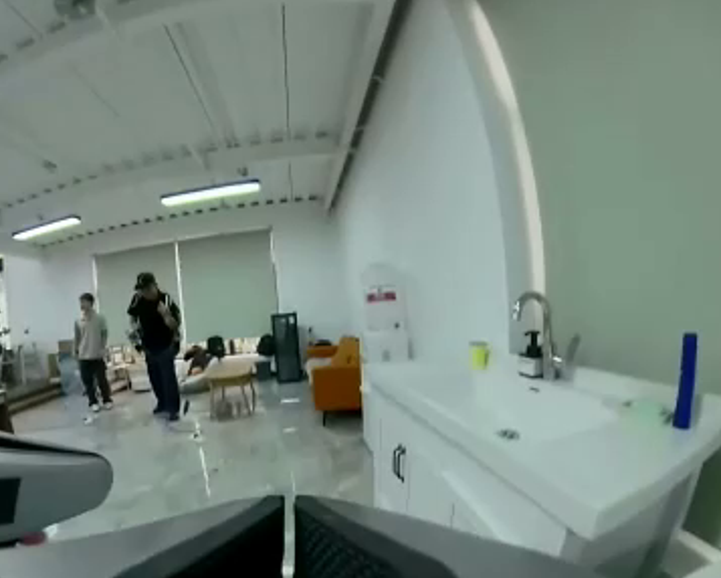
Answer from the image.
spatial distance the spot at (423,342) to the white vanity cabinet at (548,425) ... 139 cm
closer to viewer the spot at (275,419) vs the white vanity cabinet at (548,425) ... the white vanity cabinet at (548,425)
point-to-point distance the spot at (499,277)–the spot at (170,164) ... 335 cm
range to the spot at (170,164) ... 289 cm
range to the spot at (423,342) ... 194 cm
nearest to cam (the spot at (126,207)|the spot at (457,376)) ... the spot at (457,376)
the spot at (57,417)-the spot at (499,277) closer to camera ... the spot at (499,277)
